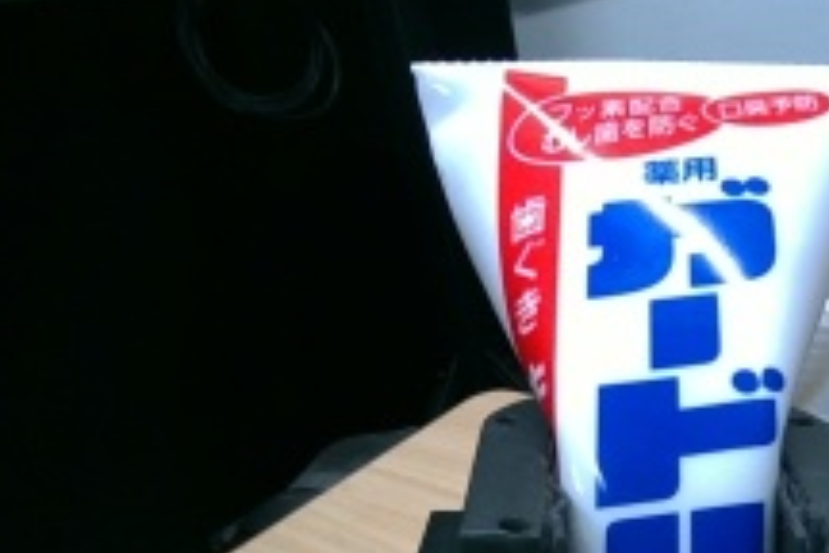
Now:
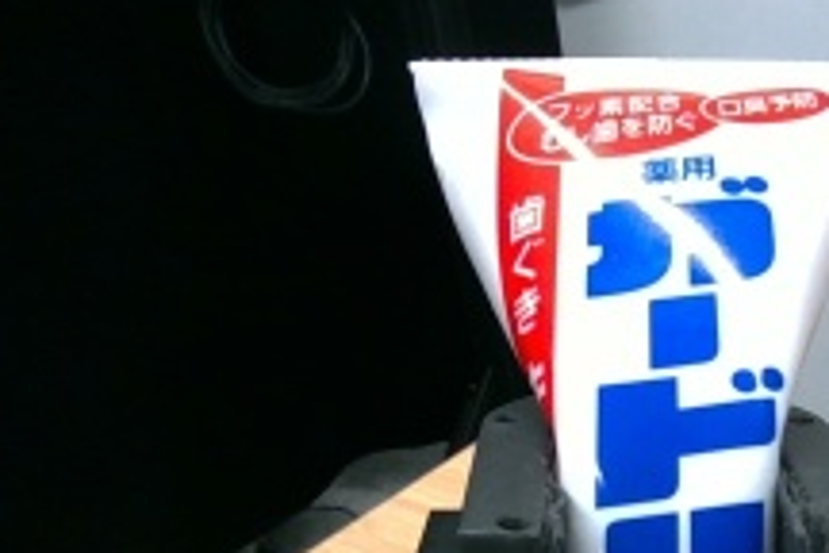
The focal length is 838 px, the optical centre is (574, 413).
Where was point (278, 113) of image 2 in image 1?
[252, 119]
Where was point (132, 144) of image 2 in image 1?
[116, 150]
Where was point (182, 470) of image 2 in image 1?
[167, 455]
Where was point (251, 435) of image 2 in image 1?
[231, 422]
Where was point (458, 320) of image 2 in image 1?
[425, 311]
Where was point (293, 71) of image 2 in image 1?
[266, 79]
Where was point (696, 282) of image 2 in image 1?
moved
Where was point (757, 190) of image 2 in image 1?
moved
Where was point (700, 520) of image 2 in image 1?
moved
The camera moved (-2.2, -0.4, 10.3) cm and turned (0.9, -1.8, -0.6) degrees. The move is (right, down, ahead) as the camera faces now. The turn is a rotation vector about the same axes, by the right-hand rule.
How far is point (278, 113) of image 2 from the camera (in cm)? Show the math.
Same point in image 1: (252, 119)
Lens distortion: small
With the camera's turn undone = (252, 119) rotated by (-0.9, 1.8, 0.6) degrees = (286, 134)
Shift in y = 134 - 113 = 21 px
Pixels from centre = 134 - 413 = -279 px
Depth = (focal length · move down - pixels from centre · move ahead) / shift = (838 · (-0.4) - (-279) · 10.3) / 21 = (-335.2 - (-2873.7)) / 21 = 2538.5 / 21 = 120.9 cm
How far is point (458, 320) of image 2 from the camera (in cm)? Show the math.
Same point in image 1: (425, 311)
Lens distortion: small
With the camera's turn undone = (425, 311) rotated by (-0.9, 1.8, 0.6) degrees = (453, 323)
Shift in x = 453 - 458 = -5 px, too small to triangulate
Depth ≈ 150.3 cm
